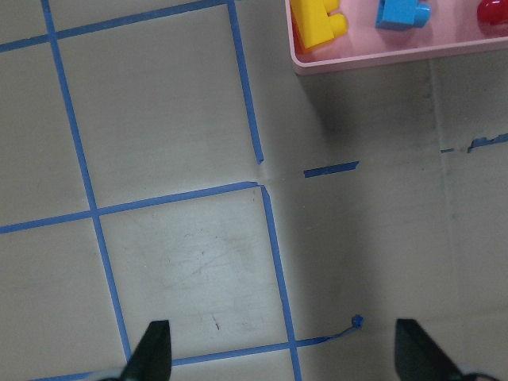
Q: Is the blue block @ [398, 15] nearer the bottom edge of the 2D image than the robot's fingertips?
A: no
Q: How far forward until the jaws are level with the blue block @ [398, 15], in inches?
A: 11.8 in
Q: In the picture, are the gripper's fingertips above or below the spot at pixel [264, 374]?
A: above
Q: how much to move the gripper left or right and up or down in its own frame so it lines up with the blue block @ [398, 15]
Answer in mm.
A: right by 151 mm, then up by 232 mm
